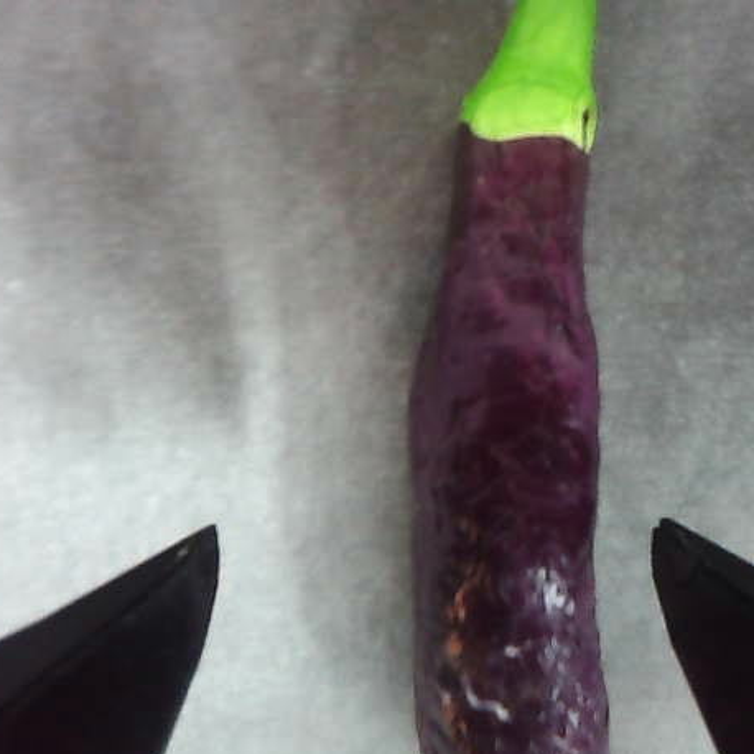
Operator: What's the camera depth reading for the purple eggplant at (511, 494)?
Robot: 5 inches
